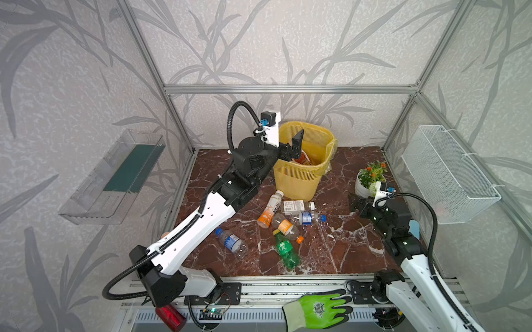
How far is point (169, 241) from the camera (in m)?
0.412
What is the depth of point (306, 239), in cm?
88.6
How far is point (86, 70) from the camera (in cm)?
60.2
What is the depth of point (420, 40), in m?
0.822
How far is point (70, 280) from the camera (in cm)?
55.5
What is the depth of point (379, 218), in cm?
66.7
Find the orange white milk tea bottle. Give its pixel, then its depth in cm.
(264, 220), 87.7 cm
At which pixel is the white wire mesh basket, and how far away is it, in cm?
(460, 197), 62.1 cm
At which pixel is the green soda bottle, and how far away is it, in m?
(292, 261), 0.773 m
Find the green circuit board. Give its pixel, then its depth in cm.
(216, 312), 71.0 cm
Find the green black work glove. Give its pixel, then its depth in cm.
(320, 311), 70.4 cm
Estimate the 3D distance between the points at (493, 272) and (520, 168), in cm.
34.0
